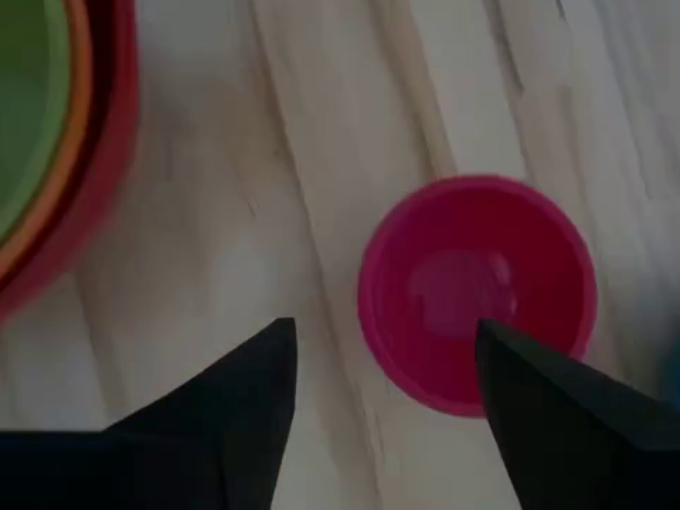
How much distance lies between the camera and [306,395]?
265 millimetres

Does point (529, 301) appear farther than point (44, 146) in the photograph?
Yes

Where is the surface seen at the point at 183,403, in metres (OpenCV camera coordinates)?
(-0.022, 0.021, 0.066)

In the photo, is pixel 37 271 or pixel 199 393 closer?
pixel 199 393

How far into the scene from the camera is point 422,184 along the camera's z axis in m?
0.275

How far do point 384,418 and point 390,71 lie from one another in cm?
20.7

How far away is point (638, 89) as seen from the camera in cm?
28.2

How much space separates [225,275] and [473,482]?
187mm

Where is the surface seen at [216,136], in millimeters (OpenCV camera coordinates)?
(-74, -70, 274)

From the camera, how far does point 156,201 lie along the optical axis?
0.888 ft

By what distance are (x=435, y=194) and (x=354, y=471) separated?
0.163m

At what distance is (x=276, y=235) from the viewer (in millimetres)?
271

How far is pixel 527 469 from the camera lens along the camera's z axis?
81 mm

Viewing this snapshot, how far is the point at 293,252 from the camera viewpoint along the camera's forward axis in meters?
0.270

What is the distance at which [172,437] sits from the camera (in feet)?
0.186

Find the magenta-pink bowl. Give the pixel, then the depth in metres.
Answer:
[478,289], 0.263 metres

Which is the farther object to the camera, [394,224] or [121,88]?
[394,224]

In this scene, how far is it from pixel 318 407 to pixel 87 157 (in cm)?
17.6
